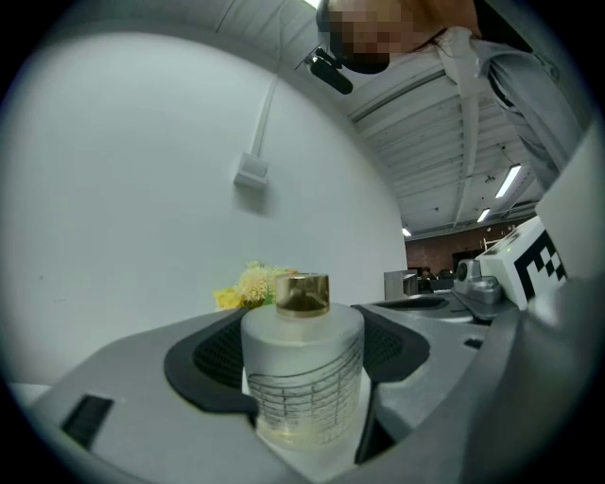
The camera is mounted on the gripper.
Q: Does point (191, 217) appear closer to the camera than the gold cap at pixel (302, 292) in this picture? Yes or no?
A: No.
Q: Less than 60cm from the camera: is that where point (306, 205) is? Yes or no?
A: Yes.
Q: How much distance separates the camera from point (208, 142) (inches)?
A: ~12.1in.
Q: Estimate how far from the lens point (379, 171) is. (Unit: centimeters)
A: ~119.1cm.
